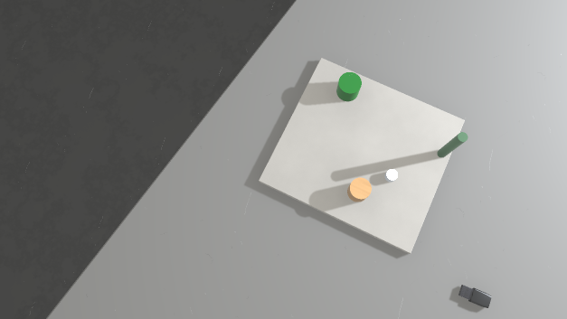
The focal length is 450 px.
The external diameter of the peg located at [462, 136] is 1.0 centimetres.
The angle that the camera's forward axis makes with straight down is 14 degrees.
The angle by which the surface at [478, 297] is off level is 1 degree.
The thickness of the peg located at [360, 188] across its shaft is 2.4 centimetres.
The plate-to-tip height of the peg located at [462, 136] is 6.7 centimetres.
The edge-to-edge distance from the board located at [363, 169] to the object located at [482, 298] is 6.3 centimetres.
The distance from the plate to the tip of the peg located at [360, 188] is 2.3 centimetres.
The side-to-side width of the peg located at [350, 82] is 2.6 centimetres.
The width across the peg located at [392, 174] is 1.3 centimetres.
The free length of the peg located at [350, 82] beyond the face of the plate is 2.5 centimetres.
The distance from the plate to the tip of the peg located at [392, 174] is 1.0 centimetres.
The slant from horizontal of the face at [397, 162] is 0 degrees.
